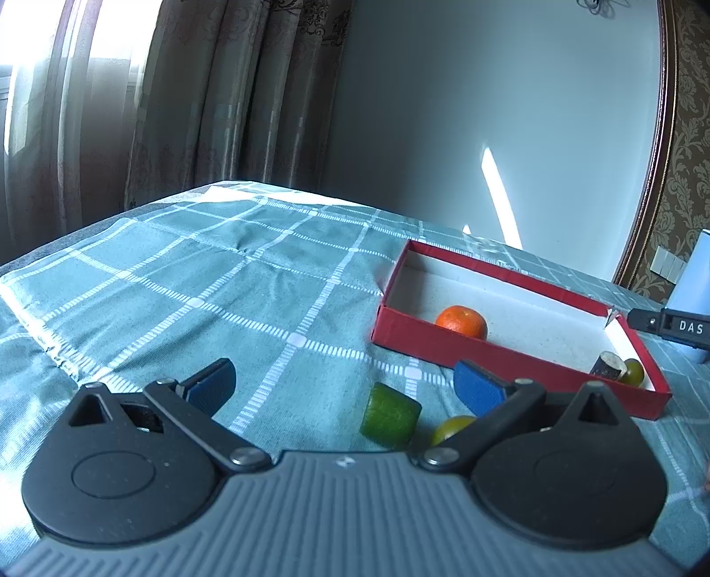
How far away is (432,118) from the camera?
108.3 centimetres

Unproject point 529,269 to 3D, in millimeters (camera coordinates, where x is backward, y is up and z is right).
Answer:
(-527, 22, 330)

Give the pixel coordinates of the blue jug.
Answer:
[697, 284]

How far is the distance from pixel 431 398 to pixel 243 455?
0.176 metres

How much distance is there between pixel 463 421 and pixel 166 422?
0.147 meters

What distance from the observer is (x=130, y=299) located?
0.230 meters

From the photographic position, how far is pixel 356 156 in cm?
125.9

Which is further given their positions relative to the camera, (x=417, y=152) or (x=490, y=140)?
(x=417, y=152)

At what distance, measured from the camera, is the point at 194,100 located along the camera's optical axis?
2.325ft

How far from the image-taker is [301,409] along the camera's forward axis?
0.182 metres

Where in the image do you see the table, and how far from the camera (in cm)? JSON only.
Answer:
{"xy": [200, 284], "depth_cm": 27.7}

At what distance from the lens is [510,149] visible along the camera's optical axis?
3.240 ft

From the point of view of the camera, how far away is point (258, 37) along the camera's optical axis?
760mm

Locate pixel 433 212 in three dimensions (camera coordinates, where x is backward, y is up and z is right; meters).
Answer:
(-1.202, 0.260, 0.332)

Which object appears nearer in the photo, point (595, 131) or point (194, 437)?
point (194, 437)

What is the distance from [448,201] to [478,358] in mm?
1034

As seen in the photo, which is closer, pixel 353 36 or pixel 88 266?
pixel 88 266

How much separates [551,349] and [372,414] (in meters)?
0.239

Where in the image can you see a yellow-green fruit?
(451, 428)

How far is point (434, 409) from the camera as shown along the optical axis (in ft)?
0.661
